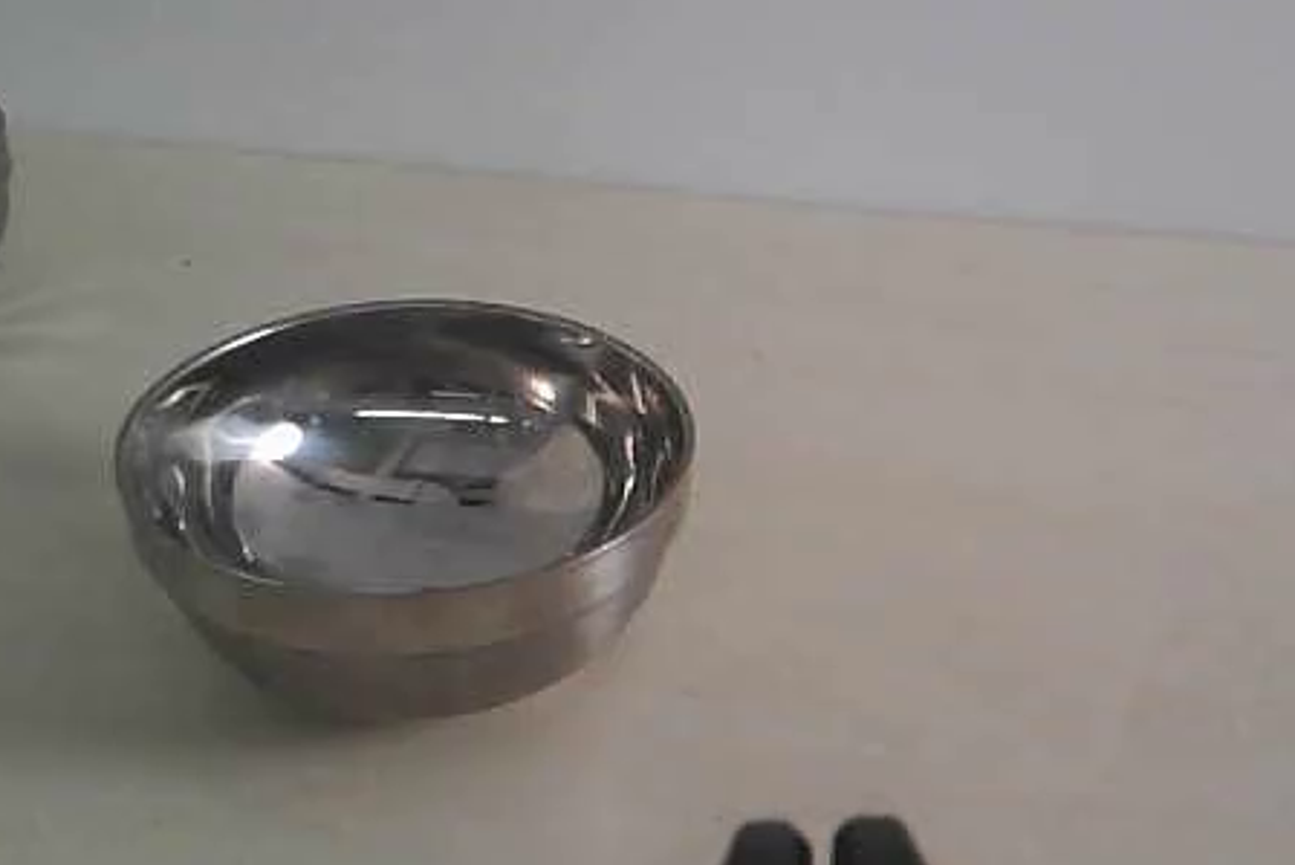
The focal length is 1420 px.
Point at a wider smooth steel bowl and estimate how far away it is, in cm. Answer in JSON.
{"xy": [409, 499], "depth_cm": 42.7}
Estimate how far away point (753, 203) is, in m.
0.665
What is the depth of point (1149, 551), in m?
0.457
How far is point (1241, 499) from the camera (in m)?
0.488
